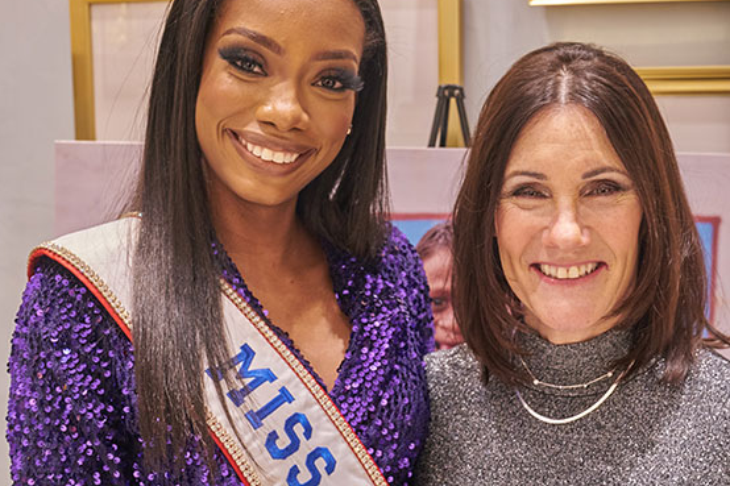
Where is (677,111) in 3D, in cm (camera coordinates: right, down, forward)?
(48, -20, 180)

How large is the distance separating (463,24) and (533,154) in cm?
86

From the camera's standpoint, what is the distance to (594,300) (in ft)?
3.57

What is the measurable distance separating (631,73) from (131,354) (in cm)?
53

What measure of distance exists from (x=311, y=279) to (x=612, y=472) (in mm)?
403

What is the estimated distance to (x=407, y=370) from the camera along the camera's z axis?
4.07 feet

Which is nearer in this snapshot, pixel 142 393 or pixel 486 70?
pixel 142 393

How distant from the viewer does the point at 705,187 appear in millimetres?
1556

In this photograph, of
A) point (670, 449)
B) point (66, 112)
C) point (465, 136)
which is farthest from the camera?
point (66, 112)

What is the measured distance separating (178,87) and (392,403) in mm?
381

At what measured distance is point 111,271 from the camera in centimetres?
113

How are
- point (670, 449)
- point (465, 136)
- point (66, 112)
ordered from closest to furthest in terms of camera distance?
point (670, 449)
point (465, 136)
point (66, 112)

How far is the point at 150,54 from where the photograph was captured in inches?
79.9

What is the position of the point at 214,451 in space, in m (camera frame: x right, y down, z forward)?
(-0.15, 0.20, 1.13)

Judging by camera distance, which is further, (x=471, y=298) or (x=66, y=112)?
(x=66, y=112)

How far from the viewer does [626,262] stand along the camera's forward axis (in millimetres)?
1088

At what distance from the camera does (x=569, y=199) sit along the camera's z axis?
107cm

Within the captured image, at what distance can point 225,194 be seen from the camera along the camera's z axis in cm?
123

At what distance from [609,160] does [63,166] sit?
3.18 ft

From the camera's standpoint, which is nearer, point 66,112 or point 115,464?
point 115,464

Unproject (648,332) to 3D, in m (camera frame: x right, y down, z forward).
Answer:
(0.27, 0.08, 1.11)

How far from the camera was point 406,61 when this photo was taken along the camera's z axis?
6.26ft

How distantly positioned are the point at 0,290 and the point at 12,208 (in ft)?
0.51
